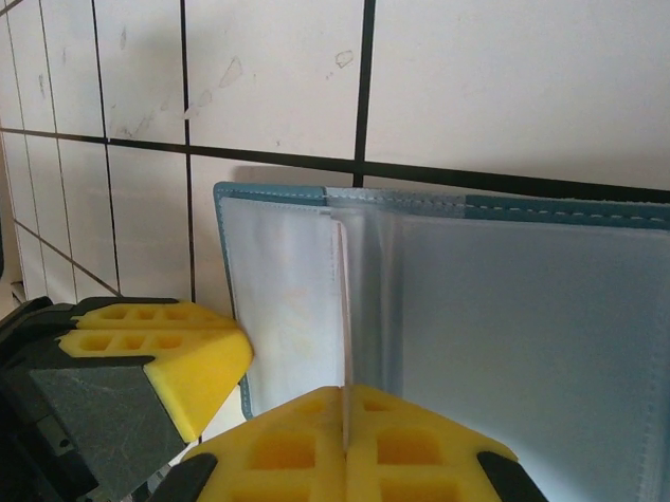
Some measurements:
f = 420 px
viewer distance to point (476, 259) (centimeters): 10
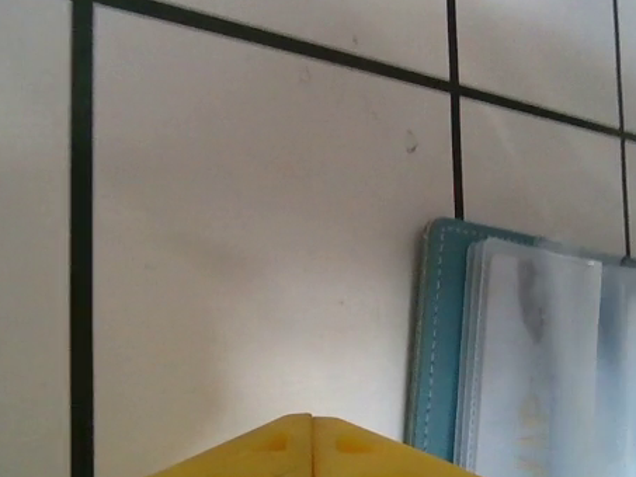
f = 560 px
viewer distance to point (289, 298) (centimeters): 12
